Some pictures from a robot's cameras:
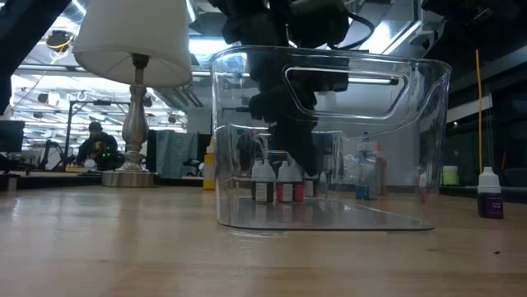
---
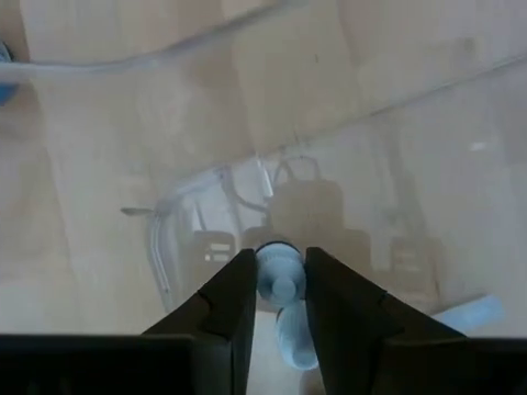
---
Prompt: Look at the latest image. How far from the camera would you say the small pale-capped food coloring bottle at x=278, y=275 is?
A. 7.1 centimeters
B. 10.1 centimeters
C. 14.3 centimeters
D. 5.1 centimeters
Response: B

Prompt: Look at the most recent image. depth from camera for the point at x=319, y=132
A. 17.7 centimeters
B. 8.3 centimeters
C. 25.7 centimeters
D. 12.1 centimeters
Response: A

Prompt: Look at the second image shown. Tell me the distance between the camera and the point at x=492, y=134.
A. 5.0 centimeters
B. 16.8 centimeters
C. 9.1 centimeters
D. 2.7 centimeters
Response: B

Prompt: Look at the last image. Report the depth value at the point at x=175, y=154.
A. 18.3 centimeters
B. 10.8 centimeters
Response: A

